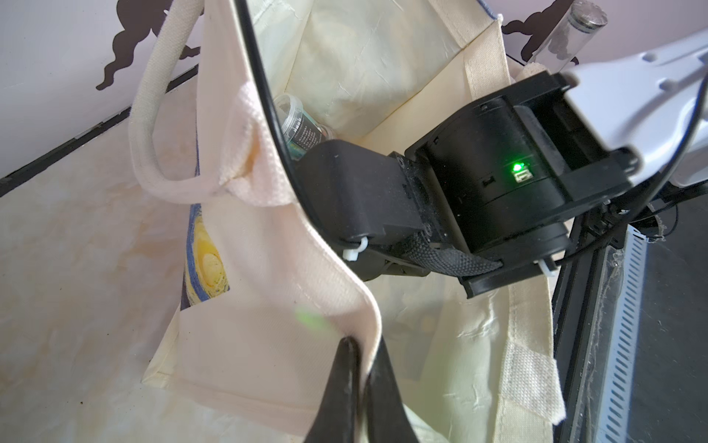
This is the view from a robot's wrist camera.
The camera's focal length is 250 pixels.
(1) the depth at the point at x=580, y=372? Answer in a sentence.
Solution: The range from the camera to the point at x=580, y=372 is 0.339 metres.
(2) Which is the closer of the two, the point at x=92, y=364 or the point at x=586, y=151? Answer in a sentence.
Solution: Looking at the point at x=92, y=364 and the point at x=586, y=151, the camera sits closer to the point at x=586, y=151.
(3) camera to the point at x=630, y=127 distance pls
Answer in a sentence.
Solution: Seen from the camera, the point at x=630, y=127 lies at a depth of 0.109 metres.
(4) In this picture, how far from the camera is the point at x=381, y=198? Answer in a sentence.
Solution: Judging by eye, the point at x=381, y=198 is 0.107 metres from the camera.
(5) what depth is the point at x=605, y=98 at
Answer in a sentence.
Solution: From the lens, the point at x=605, y=98 is about 0.115 metres away.
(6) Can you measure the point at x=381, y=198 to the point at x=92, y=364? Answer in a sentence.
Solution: As the crow flies, the point at x=381, y=198 to the point at x=92, y=364 is 0.375 metres.
